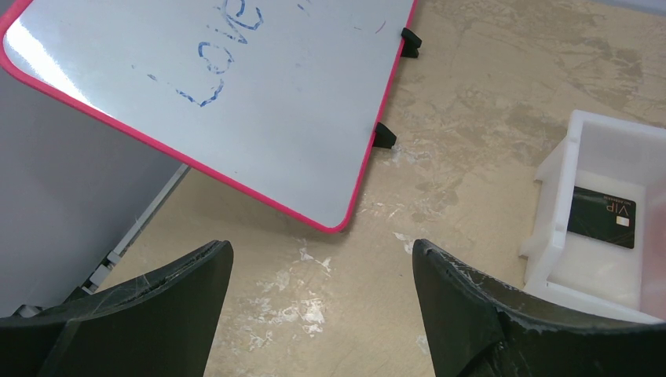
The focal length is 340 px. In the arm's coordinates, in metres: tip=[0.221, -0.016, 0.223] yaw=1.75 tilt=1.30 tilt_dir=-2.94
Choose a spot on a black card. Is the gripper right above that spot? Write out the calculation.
Black card: at (602, 216)
Spot straight below the gripper: (349, 311)
Error right in the picture ≈ 0.262 m
Error up in the picture ≈ 0.088 m
Picture right, in the arm's axes = (cos(yaw), sin(yaw)) = (cos(1.75), sin(1.75)) = (-0.178, 0.984)
Picture up, in the arm's axes = (-sin(yaw), cos(yaw)) = (-0.984, -0.178)
Move = error right × picture right + error up × picture up = 0.262 × (-0.178, 0.984) + 0.088 × (-0.984, -0.178) = (-0.133, 0.242) m
New position = tip + move = (0.221, -0.016) + (-0.133, 0.242) = (0.088, 0.226) m
Length of the move = √((-0.133)² + 0.242²) = 0.276 m
Lined up (within 0.02 m)? 0.276 ≥ 0.02, so no
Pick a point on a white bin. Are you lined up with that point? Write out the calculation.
White bin: at (600, 278)
Spot straight below the gripper: (349, 311)
Error right in the picture ≈ 0.243 m
Error up in the picture ≈ 0.026 m
Picture right, in the arm's axes = (cos(yaw), sin(yaw)) = (cos(1.75), sin(1.75)) = (-0.178, 0.984)
Picture up, in the arm's axes = (-sin(yaw), cos(yaw)) = (-0.984, -0.178)
Move = error right × picture right + error up × picture up = 0.243 × (-0.178, 0.984) + 0.026 × (-0.984, -0.178) = (-0.069, 0.234) m
New position = tip + move = (0.221, -0.016) + (-0.069, 0.234) = (0.152, 0.218) m
Length of the move = √((-0.069)² + 0.234²) = 0.244 m
Lined up (within 0.02 m)? 0.244 ≥ 0.02, so no
